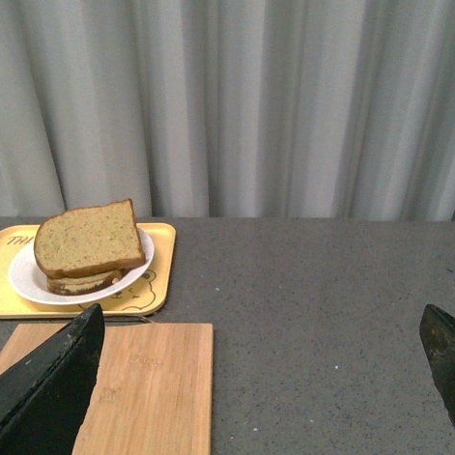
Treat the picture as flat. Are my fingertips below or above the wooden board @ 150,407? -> The fingertips appear above the wooden board @ 150,407 in the picture.
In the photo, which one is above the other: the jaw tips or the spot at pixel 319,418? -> The jaw tips appear above the spot at pixel 319,418 in the photo.
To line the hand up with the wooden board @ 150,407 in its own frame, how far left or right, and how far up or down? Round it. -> Shift 8 centimetres to the left and 26 centimetres down.
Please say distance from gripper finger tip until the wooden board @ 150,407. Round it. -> 32 centimetres in a straight line.
